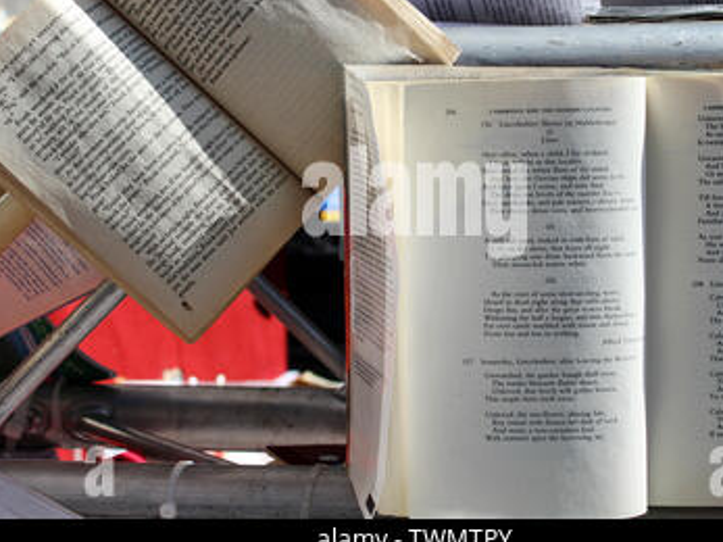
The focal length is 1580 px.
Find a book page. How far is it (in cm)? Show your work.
Pixel: (369, 303)
Edge pixels: (357, 78), (374, 511)
Apparent size = √((374 − 357)² + (511 − 78)²) = 433 px
Real size ≈ 19.5 cm
Depth = focal length × real size ÷ apparent size = 1580 × 19.5 ÷ 433 = 71.2 cm
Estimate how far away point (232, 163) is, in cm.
74.0
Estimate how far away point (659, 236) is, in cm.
72.3
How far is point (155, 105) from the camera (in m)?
0.732
